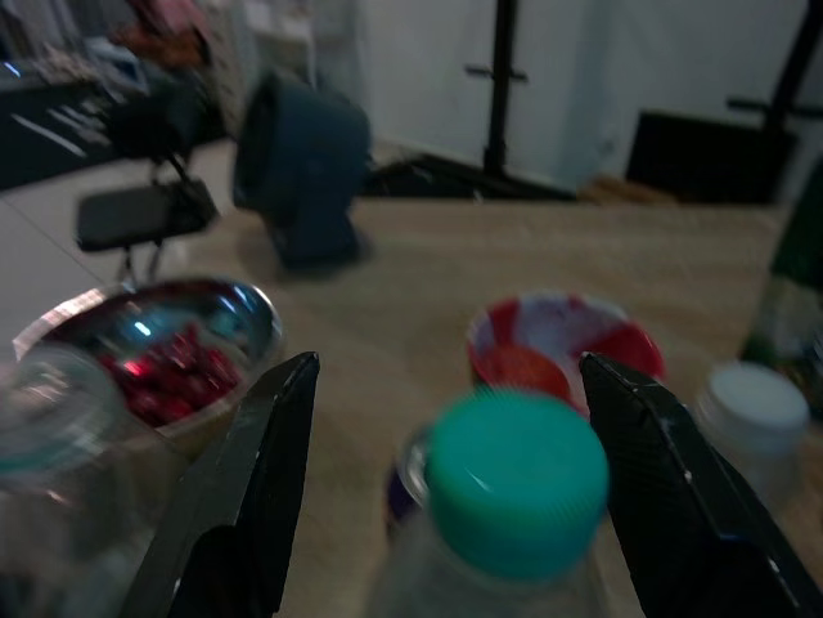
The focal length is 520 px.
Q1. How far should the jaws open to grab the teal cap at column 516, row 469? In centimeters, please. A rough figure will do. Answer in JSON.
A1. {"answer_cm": 3}

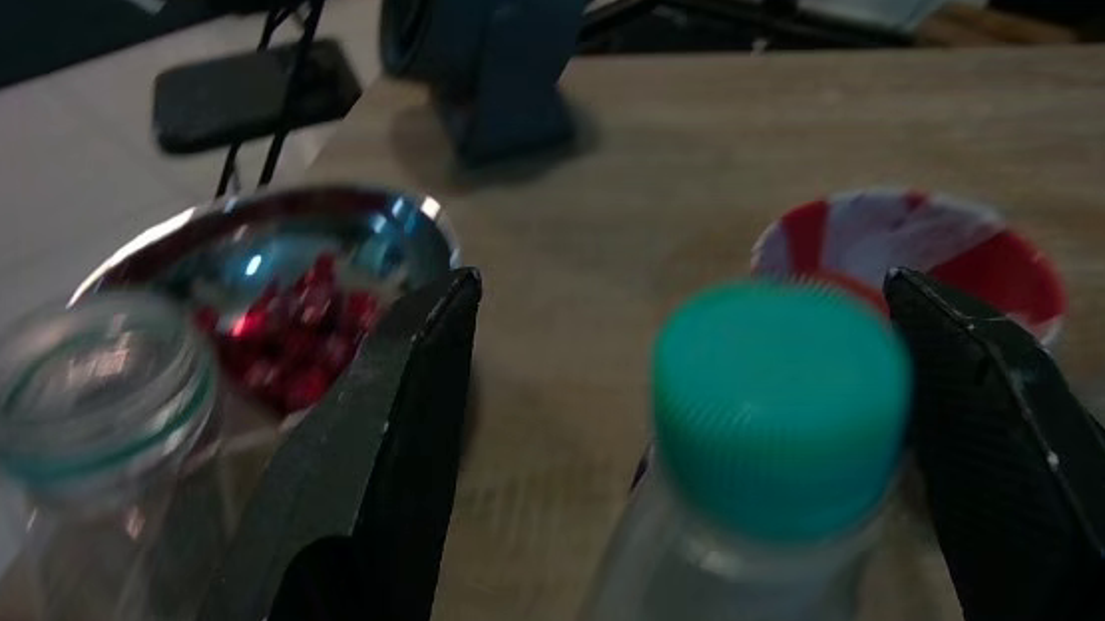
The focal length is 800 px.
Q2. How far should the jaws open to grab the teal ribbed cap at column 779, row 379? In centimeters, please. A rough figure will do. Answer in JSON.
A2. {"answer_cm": 3}

